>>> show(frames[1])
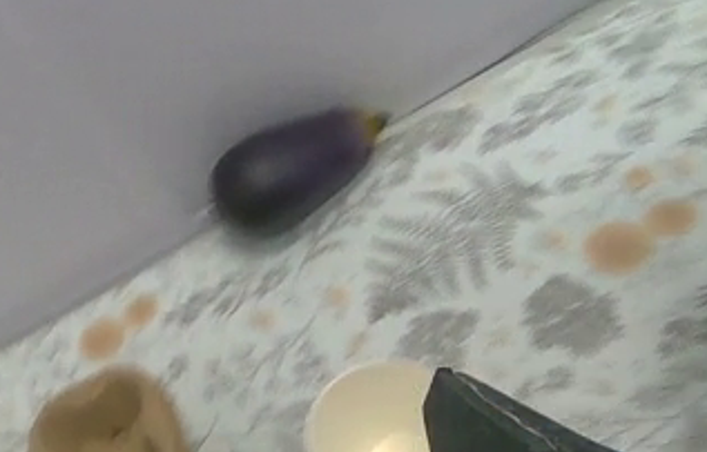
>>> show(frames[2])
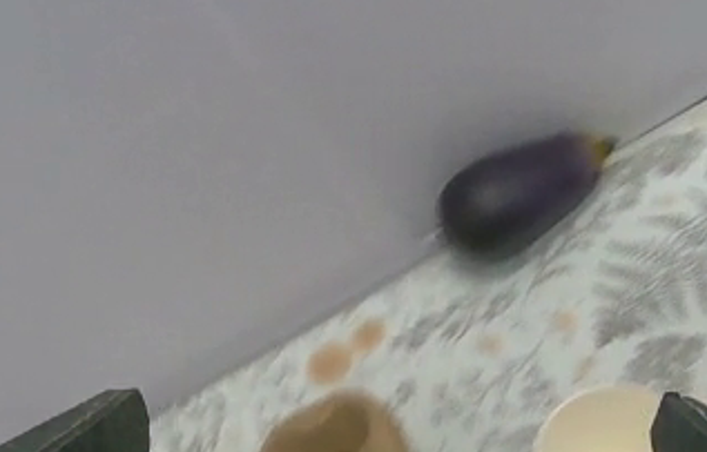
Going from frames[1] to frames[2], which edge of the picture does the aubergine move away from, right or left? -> left
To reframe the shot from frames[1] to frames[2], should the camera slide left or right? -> left
